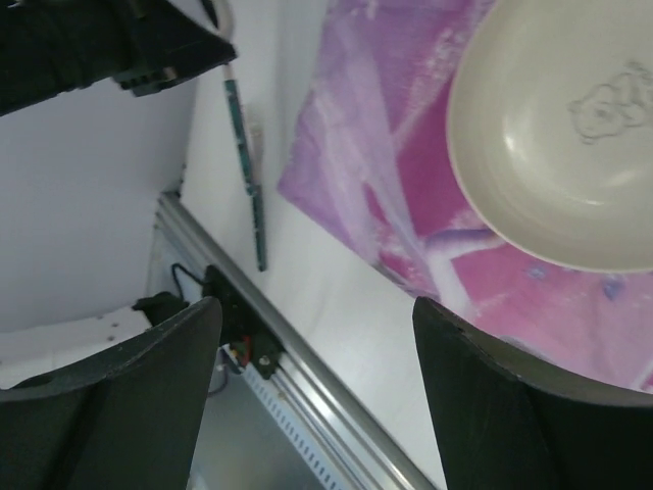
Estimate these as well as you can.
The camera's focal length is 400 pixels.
The spot at pixel 500,336 — depth (cm)?
31.6 centimetres

How far is the spot at pixel 177,404 from me, looking through this camera (cm)?
10.4 centimetres

How far apart, point to point, are the spot at pixel 255,442 and the spot at pixel 177,404 (cm)?
58.8 centimetres

Can you see whether the spot at pixel 82,84 or the spot at pixel 95,240 is farther from the camera?
the spot at pixel 95,240

